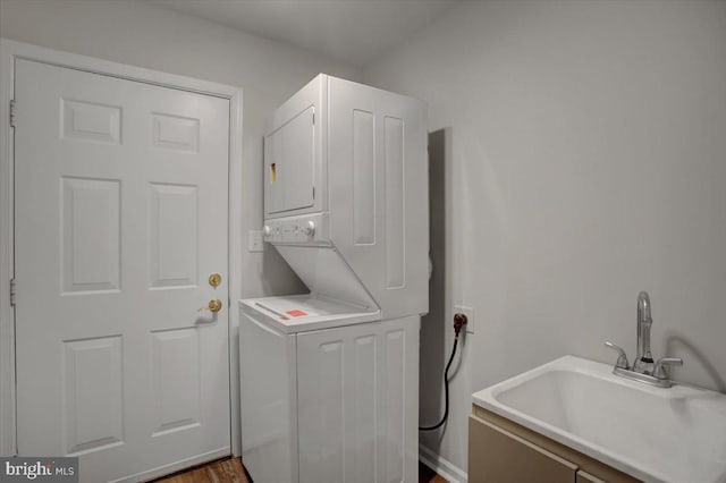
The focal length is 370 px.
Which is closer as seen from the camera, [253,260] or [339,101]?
[339,101]

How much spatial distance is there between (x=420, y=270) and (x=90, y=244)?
1626 mm

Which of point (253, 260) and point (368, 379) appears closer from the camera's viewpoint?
point (368, 379)

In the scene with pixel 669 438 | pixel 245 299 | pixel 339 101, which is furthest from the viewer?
pixel 245 299

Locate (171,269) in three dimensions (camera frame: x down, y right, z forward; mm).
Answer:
(150, -1034, 2002)

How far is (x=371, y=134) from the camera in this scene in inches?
67.4

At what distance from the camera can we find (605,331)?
137 centimetres

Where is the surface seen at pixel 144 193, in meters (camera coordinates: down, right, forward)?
(-0.25, -1.13, 1.92)

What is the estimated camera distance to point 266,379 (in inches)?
66.4

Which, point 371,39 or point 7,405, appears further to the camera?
point 371,39

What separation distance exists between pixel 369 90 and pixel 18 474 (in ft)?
7.41

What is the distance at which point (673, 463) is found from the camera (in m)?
1.04

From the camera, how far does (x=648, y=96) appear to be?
4.12ft

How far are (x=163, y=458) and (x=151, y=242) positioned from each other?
1.16 meters

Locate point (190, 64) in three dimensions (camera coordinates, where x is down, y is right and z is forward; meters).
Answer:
(-0.98, -0.95, 2.04)

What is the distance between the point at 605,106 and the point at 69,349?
2.55m

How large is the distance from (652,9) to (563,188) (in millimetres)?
641

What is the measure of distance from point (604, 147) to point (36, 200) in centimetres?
241

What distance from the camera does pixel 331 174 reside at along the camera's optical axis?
1587mm

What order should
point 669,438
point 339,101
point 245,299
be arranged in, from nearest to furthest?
point 669,438, point 339,101, point 245,299

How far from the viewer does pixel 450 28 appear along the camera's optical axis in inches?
77.9

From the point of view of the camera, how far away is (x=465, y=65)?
1906mm

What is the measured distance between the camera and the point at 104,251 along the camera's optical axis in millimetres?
1837
